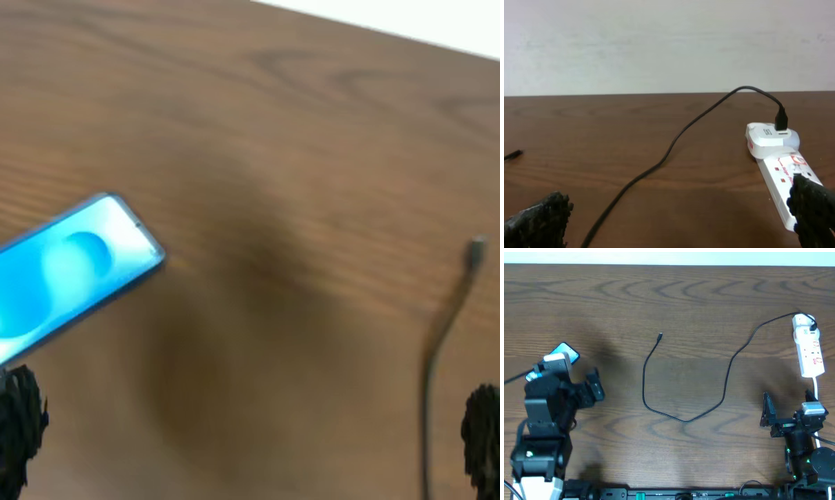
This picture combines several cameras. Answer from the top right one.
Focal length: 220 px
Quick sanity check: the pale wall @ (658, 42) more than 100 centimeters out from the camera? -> no
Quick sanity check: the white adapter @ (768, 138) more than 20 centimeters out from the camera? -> yes
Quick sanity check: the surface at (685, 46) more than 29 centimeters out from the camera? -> yes
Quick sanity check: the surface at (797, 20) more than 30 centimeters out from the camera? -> yes
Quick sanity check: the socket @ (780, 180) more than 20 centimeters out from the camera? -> yes
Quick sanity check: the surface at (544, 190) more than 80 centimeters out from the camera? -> no
